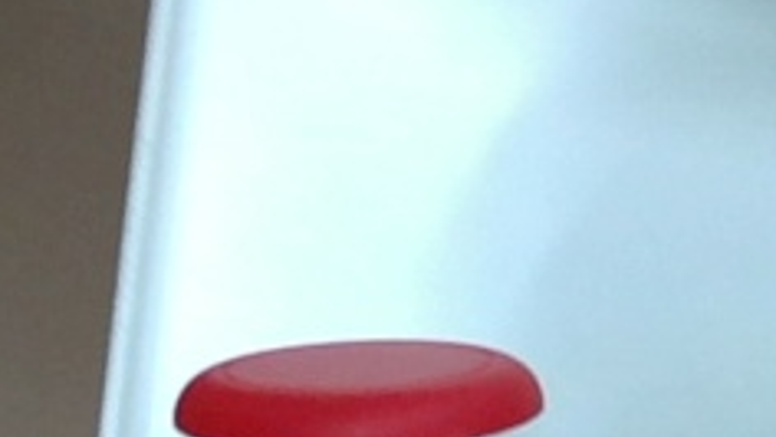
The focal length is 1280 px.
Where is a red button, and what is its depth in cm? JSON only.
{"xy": [356, 405], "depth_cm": 13.1}
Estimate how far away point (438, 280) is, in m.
0.22
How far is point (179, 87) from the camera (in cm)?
20.8
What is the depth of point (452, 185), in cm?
22.0
